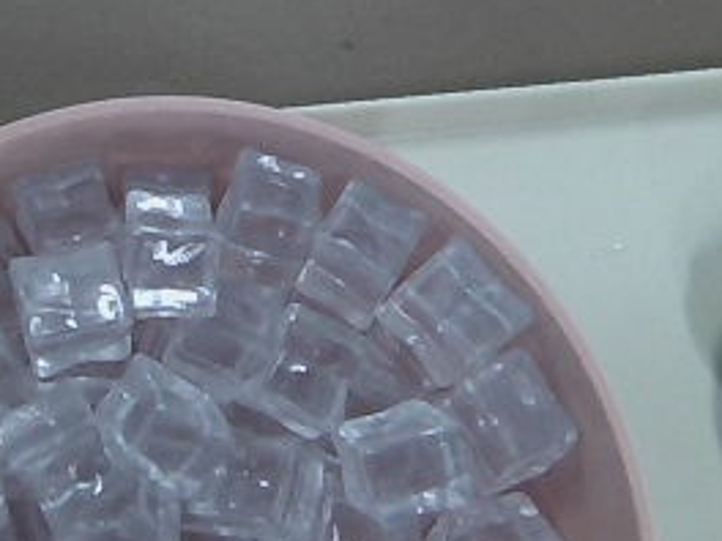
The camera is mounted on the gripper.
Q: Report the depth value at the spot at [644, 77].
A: The spot at [644, 77] sits about 38.8 centimeters away.
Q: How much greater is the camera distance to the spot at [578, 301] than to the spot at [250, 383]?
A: Something like 8.7 centimeters.
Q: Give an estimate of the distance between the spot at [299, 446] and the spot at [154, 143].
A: I'd say 7.8 centimeters.
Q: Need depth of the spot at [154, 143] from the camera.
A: The camera is 28.8 centimeters from the spot at [154, 143].
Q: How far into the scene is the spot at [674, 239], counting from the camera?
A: Estimated at 39.1 centimeters.
